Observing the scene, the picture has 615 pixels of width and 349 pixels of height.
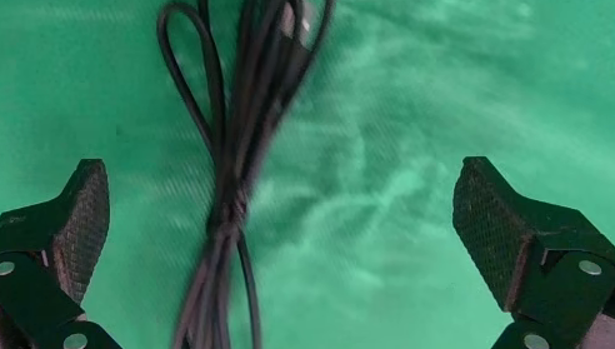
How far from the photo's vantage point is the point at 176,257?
16.7 cm

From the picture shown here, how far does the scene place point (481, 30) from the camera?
174 millimetres

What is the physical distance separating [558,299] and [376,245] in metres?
0.091

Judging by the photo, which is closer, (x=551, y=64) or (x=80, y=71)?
(x=80, y=71)

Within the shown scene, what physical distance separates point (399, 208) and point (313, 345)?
5.5cm

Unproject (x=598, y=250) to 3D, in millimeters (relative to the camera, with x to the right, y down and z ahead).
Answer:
(56, 15, 113)

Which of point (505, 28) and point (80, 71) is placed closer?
point (80, 71)

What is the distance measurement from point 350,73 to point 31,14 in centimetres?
9.2

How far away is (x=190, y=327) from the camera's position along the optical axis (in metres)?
0.173

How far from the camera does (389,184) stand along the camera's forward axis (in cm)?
18.0

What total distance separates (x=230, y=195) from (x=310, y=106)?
3.6cm

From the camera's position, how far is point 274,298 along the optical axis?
180mm

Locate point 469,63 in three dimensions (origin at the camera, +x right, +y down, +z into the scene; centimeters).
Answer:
(5.0, -3.5, 17.6)

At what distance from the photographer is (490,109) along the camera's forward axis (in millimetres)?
183

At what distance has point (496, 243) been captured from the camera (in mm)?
130

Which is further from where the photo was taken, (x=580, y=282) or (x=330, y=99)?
(x=330, y=99)

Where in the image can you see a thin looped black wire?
[241, 130]

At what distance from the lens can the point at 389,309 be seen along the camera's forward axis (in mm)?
194
